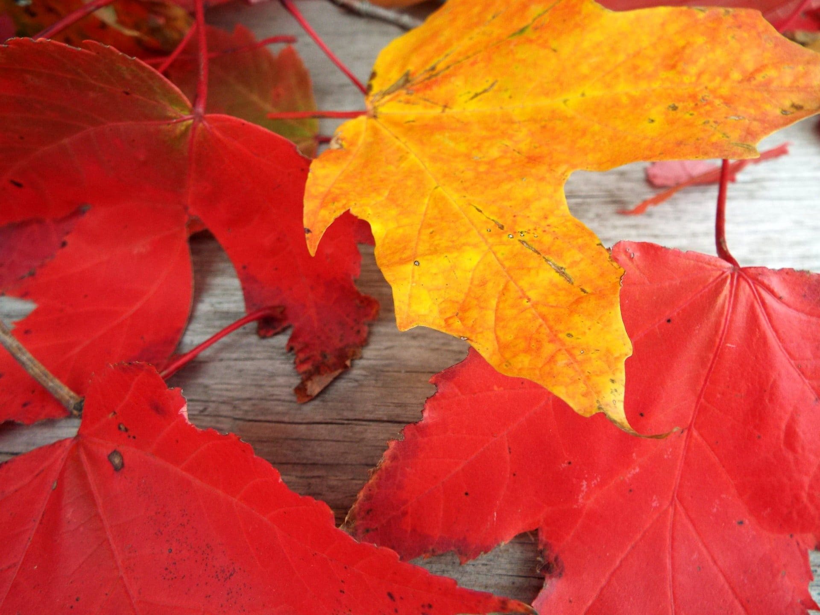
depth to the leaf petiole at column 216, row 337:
10.6 centimeters
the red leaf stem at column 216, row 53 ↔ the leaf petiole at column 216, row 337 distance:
6.2 centimeters
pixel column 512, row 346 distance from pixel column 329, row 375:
4.1 centimeters
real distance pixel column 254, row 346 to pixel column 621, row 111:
7.0 centimeters
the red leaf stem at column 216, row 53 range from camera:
12.9 centimeters
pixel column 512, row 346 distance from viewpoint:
7.4 centimeters
